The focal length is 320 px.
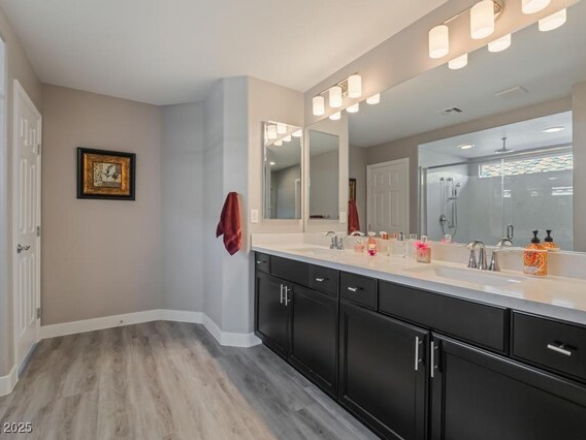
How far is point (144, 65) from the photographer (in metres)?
2.67

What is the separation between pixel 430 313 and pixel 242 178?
202 centimetres

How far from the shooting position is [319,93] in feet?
9.65

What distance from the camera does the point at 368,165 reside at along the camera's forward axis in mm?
2394

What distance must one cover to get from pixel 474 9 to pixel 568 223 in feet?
3.83

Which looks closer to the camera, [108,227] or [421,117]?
[421,117]

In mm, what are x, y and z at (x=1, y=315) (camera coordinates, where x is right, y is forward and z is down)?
(-1876, 2098, 615)

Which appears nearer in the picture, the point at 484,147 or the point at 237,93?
the point at 484,147

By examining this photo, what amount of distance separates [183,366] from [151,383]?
0.28 m

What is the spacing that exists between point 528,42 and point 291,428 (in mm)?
2308

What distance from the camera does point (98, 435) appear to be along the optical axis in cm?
168

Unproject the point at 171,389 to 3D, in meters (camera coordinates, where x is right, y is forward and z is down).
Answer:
(-0.80, 2.12, 1.12)

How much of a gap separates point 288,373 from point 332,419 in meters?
0.60

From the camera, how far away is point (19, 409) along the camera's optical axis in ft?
6.31

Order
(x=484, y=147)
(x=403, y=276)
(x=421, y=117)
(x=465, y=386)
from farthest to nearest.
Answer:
1. (x=421, y=117)
2. (x=484, y=147)
3. (x=403, y=276)
4. (x=465, y=386)

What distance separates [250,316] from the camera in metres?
2.86

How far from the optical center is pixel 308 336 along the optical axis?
211 centimetres

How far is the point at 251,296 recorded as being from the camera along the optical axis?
113 inches

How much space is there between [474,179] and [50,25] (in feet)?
9.40

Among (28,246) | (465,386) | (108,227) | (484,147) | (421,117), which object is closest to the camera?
(465,386)

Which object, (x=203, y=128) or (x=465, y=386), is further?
(x=203, y=128)

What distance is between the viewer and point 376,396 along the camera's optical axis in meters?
1.57

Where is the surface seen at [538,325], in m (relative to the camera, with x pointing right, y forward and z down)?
(0.79, 0.99, 0.34)
